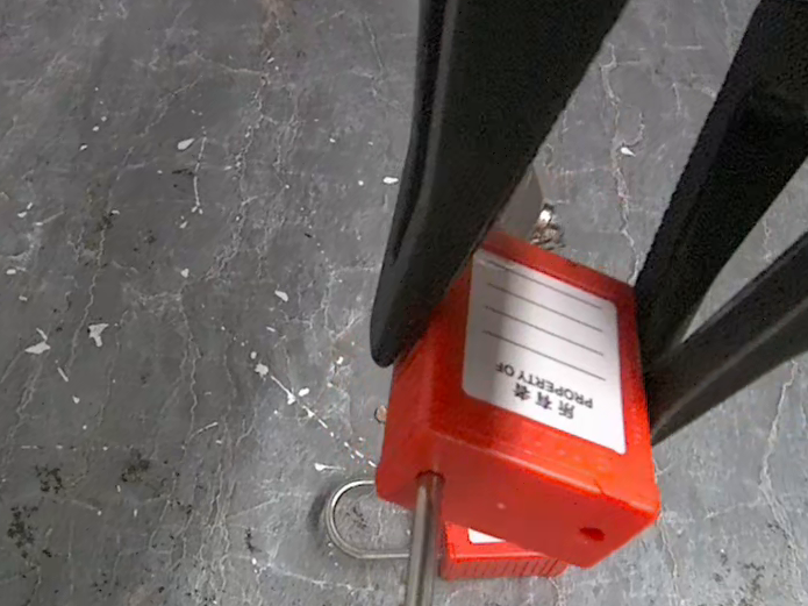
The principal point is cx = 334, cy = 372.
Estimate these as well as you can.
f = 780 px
Prompt: What are the coordinates, in centimetres, of the red padlock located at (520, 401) in a camera-centered frame with axes x forward, y left, z up?
Response: (11.6, -2.7, -0.8)

